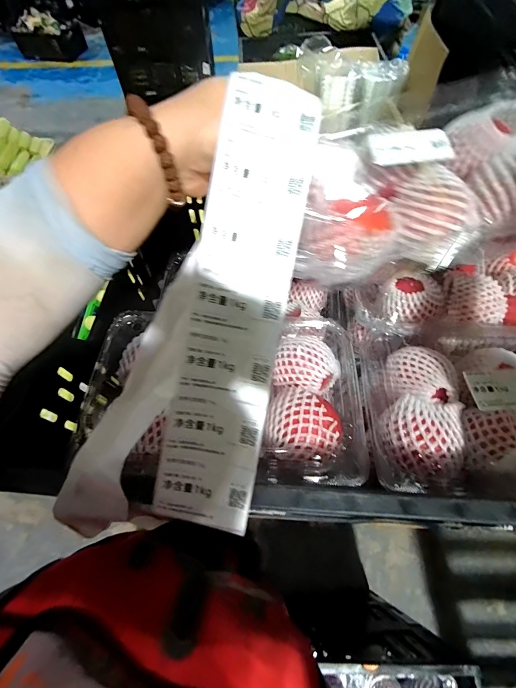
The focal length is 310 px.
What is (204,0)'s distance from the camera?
182.7cm

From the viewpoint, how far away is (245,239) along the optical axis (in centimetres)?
20.4

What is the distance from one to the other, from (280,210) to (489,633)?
166.4 centimetres

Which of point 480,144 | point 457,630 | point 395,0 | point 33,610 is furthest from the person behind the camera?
point 395,0

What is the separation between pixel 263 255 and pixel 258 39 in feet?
5.854

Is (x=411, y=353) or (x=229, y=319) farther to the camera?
(x=411, y=353)

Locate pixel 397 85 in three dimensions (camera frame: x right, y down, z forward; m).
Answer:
(0.422, -0.784, 0.937)

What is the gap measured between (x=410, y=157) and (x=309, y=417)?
9.27 inches

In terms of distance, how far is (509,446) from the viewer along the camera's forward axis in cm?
27.7

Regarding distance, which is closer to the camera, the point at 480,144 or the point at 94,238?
the point at 94,238

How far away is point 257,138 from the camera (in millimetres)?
203

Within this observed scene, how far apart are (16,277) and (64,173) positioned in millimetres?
71

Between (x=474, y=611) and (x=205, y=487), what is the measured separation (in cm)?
155.8

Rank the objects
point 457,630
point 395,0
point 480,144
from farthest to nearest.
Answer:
point 395,0 > point 457,630 > point 480,144

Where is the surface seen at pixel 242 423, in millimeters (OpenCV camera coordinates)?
(-10, 52, 204)

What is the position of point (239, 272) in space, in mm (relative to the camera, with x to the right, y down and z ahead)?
(-12, -47, 205)

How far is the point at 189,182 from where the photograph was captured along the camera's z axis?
0.229 metres

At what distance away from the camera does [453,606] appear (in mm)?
1189

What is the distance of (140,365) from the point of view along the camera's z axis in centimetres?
22.8

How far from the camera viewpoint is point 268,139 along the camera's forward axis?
20.4cm

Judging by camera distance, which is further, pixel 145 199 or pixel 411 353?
pixel 411 353

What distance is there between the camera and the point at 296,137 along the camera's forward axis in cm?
20.5

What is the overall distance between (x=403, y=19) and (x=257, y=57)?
0.653 m
